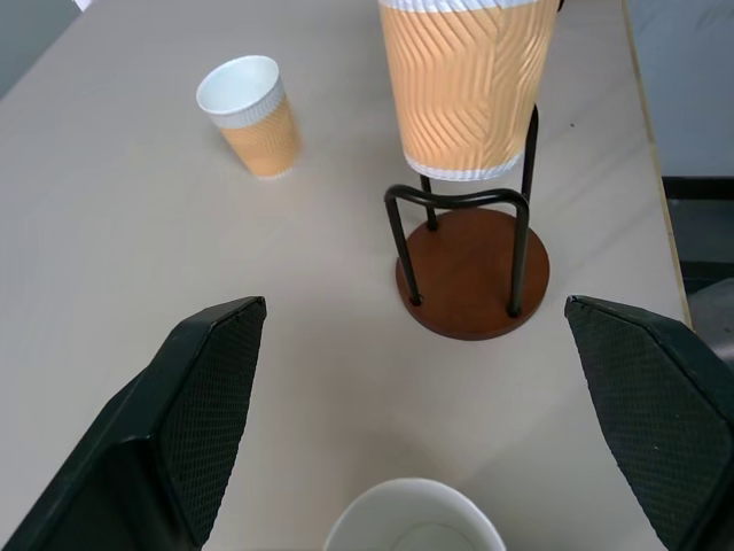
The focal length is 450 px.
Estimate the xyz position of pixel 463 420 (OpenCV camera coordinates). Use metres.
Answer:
(0.058, 0.086, 0.269)

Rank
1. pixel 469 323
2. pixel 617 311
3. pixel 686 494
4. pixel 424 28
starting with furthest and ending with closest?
pixel 469 323 → pixel 424 28 → pixel 617 311 → pixel 686 494

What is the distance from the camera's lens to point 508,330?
0.935 ft

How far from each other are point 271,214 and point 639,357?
0.35 metres

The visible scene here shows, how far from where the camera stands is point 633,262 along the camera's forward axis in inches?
11.59

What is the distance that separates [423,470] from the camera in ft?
0.85

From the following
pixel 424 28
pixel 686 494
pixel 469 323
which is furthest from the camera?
pixel 469 323

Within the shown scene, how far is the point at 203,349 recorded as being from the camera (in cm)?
7.1

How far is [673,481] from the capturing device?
6.8 centimetres

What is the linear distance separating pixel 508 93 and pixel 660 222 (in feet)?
0.67

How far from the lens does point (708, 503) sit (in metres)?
0.06

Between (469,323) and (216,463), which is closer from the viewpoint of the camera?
(216,463)

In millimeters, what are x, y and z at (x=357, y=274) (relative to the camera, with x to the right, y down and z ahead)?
(-7, -1, 339)

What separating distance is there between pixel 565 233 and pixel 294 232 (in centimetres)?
20.9

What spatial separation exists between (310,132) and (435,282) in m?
0.22

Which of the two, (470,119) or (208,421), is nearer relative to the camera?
(208,421)

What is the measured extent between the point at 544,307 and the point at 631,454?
22.7 centimetres

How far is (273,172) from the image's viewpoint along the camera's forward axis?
412 mm

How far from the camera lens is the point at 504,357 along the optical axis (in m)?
0.28

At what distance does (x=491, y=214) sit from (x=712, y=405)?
0.28 m

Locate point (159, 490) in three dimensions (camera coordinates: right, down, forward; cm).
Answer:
(-2.8, 2.9, 6.1)

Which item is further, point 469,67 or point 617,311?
point 469,67

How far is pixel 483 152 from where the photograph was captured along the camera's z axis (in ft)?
0.62
